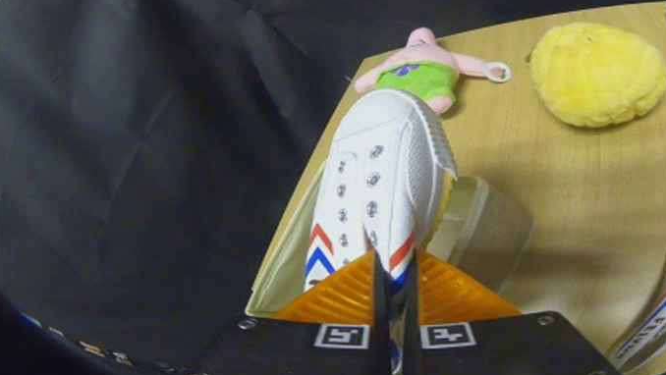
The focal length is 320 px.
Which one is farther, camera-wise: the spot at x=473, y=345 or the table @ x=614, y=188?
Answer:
the table @ x=614, y=188
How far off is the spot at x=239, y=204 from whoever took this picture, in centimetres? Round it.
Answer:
~100 cm
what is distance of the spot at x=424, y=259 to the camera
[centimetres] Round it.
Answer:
~13 cm
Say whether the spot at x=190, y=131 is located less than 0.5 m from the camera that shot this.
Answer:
no
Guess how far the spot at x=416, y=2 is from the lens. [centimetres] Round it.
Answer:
~59 cm
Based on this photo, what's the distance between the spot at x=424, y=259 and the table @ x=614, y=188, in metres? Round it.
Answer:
~0.27 m
